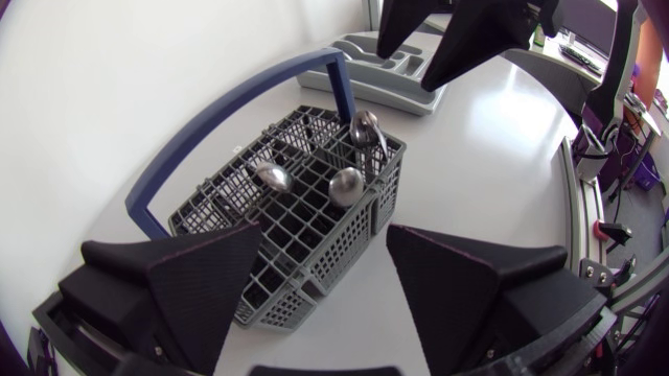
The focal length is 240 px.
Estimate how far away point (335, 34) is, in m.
1.034
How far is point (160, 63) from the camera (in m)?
0.463
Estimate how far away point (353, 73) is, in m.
0.530
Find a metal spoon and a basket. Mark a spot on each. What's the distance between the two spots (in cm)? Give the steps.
Metal spoon: at (347, 184), depth ≈ 16.3 cm
Basket: at (317, 234), depth ≈ 17.4 cm
Difference across the image ≈ 4.4 cm
Depth difference = 17.4 - 16.3 = 1.1 cm
Distance = sqrt(difference across the image^2 + depth difference^2) = sqrt(4.4^2 + 1.1^2) = 4.5 cm
